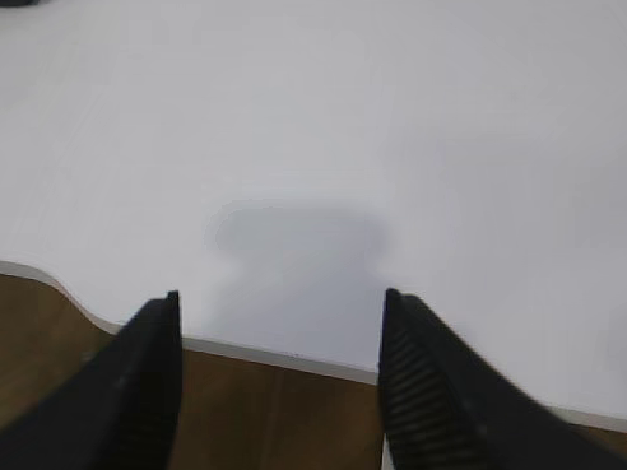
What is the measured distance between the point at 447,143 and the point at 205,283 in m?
0.183

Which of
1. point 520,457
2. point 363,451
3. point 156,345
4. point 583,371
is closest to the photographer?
point 520,457

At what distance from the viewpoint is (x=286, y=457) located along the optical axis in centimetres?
104.1

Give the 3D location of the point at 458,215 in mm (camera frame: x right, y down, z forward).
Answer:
(86, -12, 378)

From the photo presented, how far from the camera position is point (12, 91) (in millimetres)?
414

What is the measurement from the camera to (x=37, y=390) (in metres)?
1.128

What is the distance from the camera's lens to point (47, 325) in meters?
1.195

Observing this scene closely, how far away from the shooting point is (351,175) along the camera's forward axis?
39.1cm

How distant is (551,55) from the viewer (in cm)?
46.1

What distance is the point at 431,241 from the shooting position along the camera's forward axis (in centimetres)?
36.7

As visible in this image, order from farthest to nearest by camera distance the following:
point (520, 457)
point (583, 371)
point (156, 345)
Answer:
1. point (583, 371)
2. point (156, 345)
3. point (520, 457)

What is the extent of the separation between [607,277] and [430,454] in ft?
0.998

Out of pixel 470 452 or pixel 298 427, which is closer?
pixel 470 452

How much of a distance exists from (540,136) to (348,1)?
0.182 metres

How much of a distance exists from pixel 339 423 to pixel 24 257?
0.815 m

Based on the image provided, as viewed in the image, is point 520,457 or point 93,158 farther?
point 93,158

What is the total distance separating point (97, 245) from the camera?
354 millimetres

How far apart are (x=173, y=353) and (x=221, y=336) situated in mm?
219

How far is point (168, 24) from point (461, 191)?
0.248m

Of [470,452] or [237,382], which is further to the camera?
[237,382]

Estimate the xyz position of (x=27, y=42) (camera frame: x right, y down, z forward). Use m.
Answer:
(-0.207, -0.139, 0.441)

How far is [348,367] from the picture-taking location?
0.323m

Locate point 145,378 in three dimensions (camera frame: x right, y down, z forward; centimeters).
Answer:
(-2.5, 2.2, 9.4)
